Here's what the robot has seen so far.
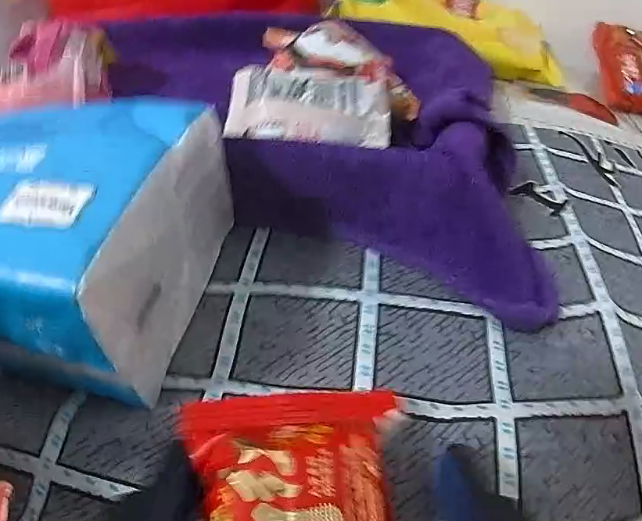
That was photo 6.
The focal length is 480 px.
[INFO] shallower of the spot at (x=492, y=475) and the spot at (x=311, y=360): The spot at (x=492, y=475).
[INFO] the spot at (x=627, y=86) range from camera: 12.6 in.
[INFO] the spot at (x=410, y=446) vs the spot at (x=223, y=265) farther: The spot at (x=223, y=265).
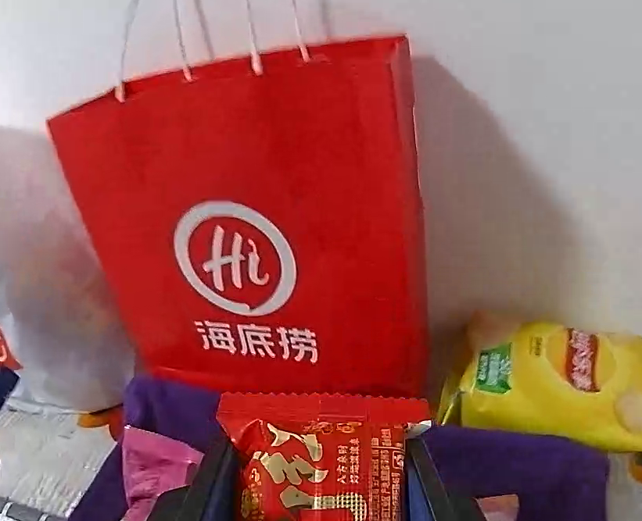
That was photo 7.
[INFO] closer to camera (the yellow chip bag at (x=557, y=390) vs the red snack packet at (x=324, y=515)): The red snack packet.
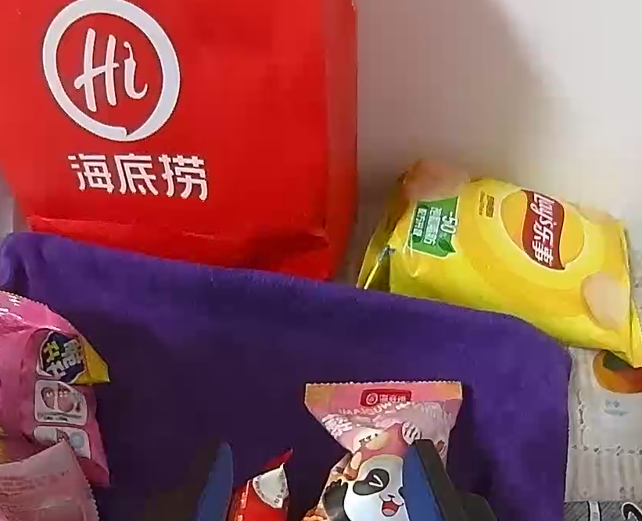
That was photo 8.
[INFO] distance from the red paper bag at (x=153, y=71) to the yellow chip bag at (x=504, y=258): 8.5 in.
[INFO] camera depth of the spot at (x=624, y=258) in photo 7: 13.4 in.
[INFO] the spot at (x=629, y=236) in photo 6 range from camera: 7.4 in.
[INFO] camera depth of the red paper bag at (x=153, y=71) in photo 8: 8.2 in.
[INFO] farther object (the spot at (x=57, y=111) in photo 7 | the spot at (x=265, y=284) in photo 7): The spot at (x=57, y=111) in photo 7.
